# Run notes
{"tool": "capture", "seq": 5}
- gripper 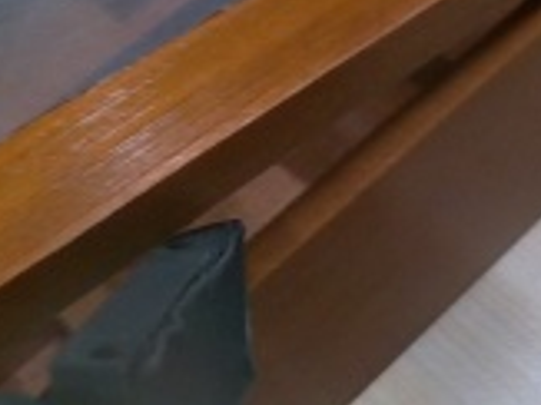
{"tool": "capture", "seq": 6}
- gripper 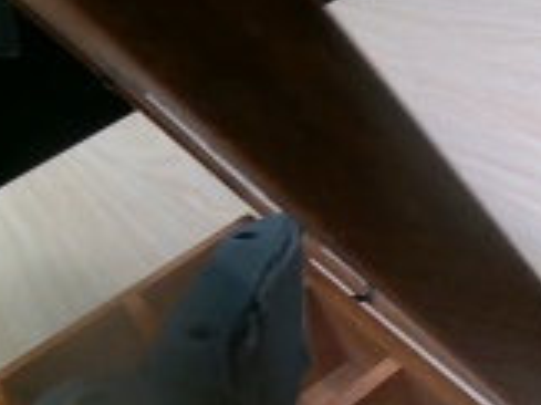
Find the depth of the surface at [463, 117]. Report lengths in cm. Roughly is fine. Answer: 44 cm
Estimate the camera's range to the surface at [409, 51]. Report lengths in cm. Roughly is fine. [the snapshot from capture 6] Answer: 54 cm
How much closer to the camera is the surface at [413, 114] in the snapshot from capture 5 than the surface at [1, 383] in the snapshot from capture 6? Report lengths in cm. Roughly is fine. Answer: 21 cm
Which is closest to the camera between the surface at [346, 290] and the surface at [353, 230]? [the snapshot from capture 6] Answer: The surface at [353, 230]
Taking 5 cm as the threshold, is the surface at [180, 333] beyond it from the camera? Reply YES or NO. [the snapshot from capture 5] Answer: YES
